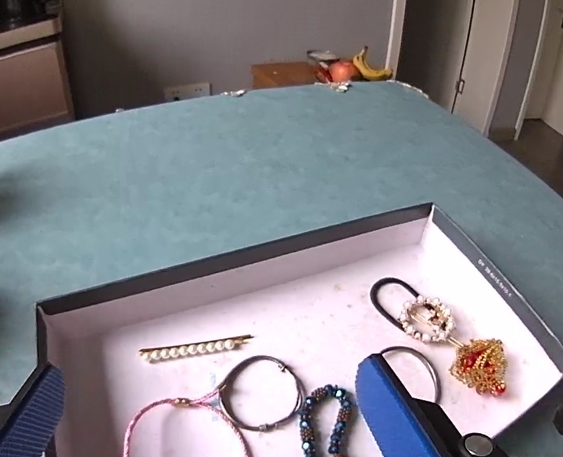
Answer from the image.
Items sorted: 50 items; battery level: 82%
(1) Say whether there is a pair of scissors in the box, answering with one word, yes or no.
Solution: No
(2) Out of the teal table near (212, 170) and the pearl bar clip near (195, 349), which is closer in?
Solution: pearl bar clip
(3) Check whether the spot near (232, 270) lies at a greater depth than point (541, 107). Reply YES or NO.
Solution: NO
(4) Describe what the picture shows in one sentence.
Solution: A shallow white-lined box holding hair accessories and bracelets sits on a teal surface between two blue gripper fingers, with some fruit in the background.
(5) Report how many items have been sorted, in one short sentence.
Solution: 50 items have been sorted.
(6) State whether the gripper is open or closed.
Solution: The gripper is open.
